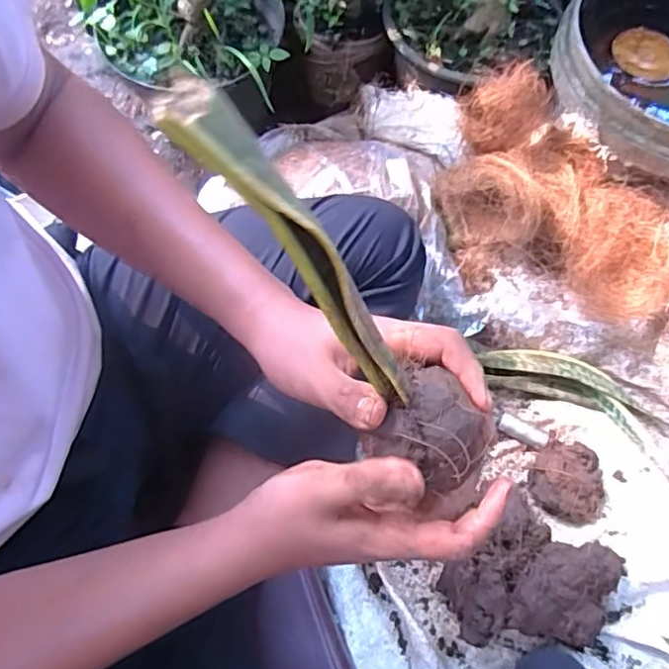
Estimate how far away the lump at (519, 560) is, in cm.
55.1
